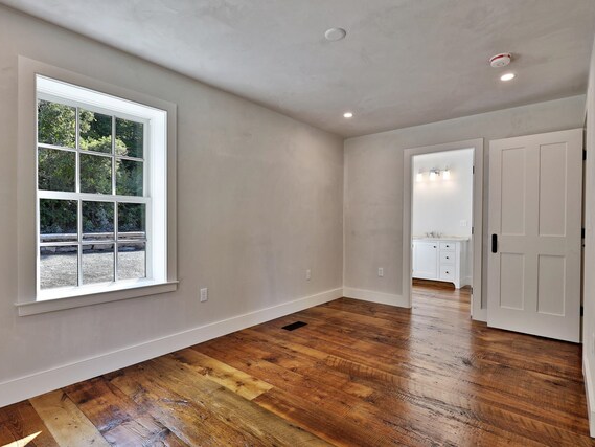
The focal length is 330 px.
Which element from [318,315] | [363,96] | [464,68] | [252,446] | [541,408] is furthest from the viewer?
[318,315]

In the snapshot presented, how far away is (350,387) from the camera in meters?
2.33

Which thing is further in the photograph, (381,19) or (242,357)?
(242,357)

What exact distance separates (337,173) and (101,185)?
130 inches

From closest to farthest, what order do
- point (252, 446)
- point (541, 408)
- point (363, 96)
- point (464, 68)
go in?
1. point (252, 446)
2. point (541, 408)
3. point (464, 68)
4. point (363, 96)

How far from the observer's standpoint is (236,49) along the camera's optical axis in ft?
8.21

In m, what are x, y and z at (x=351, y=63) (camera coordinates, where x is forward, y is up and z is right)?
(2.72, 1.32, 0.45)

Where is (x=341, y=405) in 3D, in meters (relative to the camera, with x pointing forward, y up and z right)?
(2.10, -1.16, 0.28)

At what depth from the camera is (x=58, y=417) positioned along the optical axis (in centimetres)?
192

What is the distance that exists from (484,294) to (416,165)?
12.0 feet

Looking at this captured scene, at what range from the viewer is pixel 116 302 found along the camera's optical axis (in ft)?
8.40

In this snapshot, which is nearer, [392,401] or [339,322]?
[392,401]

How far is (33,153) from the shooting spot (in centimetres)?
213

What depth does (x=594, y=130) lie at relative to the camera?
209 centimetres

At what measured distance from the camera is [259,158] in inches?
149

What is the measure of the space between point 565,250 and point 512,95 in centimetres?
165

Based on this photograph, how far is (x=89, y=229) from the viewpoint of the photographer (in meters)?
2.56

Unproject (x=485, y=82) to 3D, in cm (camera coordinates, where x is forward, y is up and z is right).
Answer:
(307, 131, 174)

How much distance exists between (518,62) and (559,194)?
4.85 ft

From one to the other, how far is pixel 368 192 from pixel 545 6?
307cm

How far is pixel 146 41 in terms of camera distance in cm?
239

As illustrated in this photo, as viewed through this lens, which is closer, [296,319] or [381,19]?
[381,19]

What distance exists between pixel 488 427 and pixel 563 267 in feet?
7.42
